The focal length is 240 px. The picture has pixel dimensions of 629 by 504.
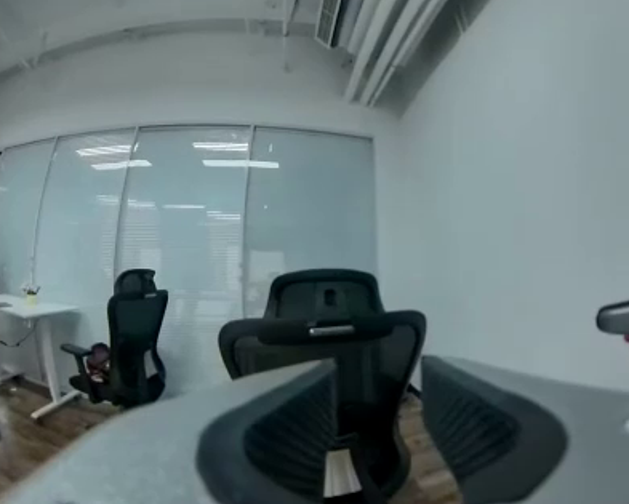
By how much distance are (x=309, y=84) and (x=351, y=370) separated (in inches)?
99.75

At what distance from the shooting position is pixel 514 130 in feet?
2.75

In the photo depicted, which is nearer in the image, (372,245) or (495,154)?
(495,154)

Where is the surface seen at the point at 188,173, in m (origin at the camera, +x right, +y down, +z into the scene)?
(-1.113, -0.660, 2.005)

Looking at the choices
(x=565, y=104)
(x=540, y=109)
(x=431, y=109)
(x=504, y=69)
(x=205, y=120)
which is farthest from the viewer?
(x=205, y=120)

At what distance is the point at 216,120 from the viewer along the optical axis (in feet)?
6.70

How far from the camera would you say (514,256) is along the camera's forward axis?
90.0cm

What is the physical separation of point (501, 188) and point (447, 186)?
0.50 meters

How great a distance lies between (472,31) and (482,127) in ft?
2.40

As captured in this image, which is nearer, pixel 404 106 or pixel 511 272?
pixel 511 272

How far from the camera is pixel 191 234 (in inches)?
77.57

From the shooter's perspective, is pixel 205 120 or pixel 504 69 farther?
pixel 205 120

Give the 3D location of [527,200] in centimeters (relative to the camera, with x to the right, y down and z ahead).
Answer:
(94.8, -23.2, 81.0)

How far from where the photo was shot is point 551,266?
69.3cm

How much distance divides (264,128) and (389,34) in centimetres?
132.4

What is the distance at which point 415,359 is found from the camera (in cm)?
62.1

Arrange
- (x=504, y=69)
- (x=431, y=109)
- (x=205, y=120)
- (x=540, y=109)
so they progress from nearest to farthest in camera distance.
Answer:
1. (x=540, y=109)
2. (x=504, y=69)
3. (x=431, y=109)
4. (x=205, y=120)

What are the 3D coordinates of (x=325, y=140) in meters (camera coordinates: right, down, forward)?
(0.077, -1.042, 2.129)

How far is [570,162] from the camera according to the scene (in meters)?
0.57

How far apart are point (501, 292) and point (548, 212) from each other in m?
0.47

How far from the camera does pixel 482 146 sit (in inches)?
42.51

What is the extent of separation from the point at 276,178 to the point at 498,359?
207.0cm

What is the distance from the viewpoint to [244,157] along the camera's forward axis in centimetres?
205.3
